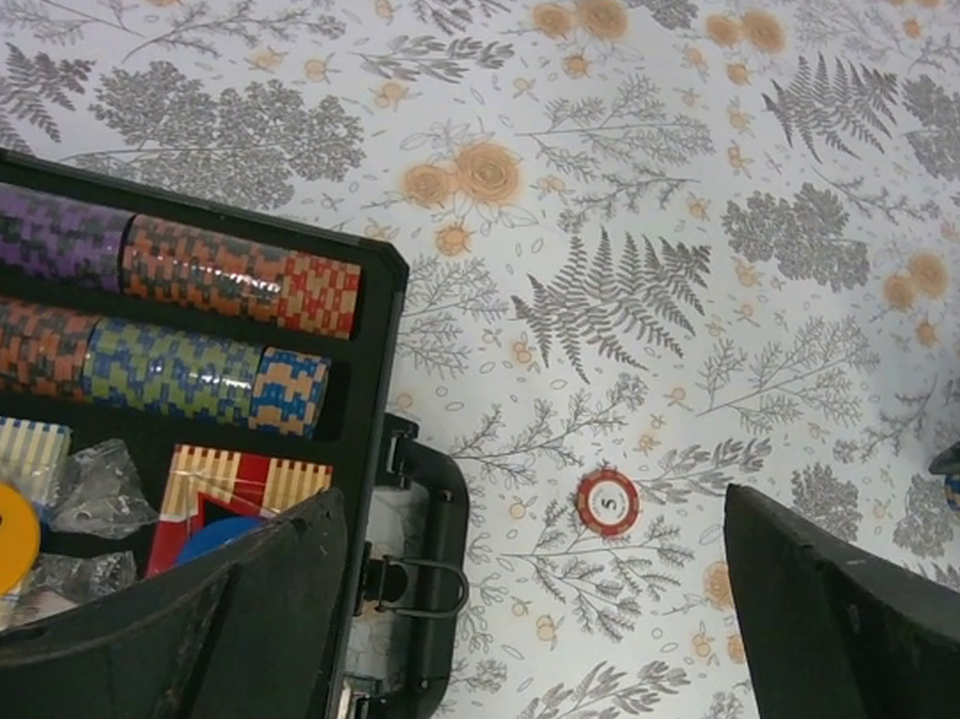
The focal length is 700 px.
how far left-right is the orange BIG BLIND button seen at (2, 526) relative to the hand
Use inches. left 8 in
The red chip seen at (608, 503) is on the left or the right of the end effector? right
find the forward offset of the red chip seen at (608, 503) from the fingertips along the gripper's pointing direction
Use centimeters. 15 cm
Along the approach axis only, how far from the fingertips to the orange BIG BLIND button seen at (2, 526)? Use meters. 0.05 m
